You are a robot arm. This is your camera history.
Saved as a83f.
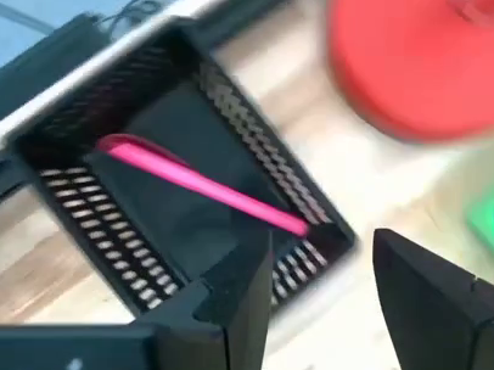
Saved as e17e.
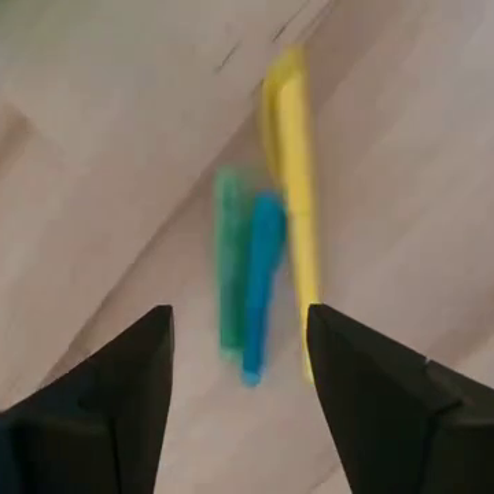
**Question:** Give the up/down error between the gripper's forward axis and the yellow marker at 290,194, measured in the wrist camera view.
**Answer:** Shift 15 millimeters up to line up.

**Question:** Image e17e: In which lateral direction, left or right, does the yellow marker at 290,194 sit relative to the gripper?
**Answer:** The yellow marker at 290,194? right.

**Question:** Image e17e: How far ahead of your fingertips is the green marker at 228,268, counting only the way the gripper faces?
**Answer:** About 85 millimeters.

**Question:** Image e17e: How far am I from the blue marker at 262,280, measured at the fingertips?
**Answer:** It's 82 millimeters.

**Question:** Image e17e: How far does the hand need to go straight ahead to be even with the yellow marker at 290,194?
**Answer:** Estimated 81 millimeters.

